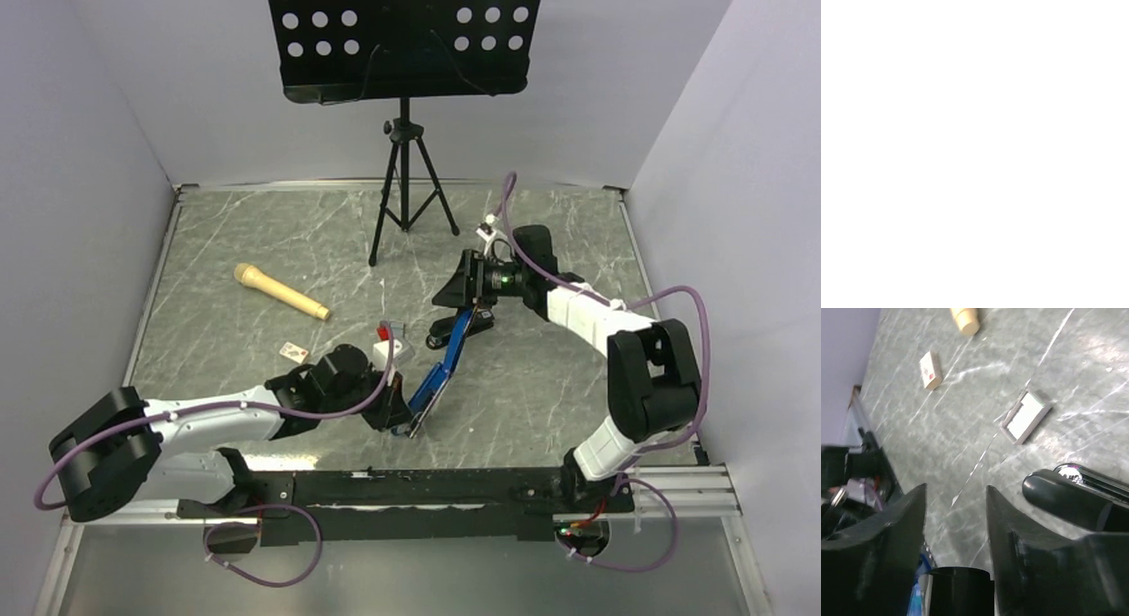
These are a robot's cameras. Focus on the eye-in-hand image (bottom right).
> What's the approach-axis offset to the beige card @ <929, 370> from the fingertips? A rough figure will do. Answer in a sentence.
The forward offset of the beige card @ <929, 370> from the gripper's fingertips along the gripper's axis is 29 cm.
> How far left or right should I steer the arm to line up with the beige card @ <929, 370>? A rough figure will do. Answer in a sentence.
Laterally, the beige card @ <929, 370> lies away from the gripper tips by 5 cm to the left.
